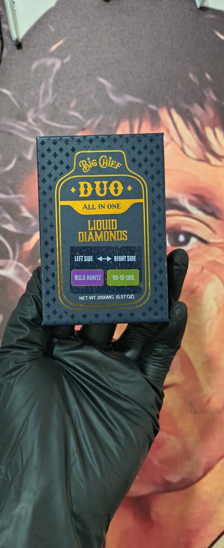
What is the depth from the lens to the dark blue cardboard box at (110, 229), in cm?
22.9
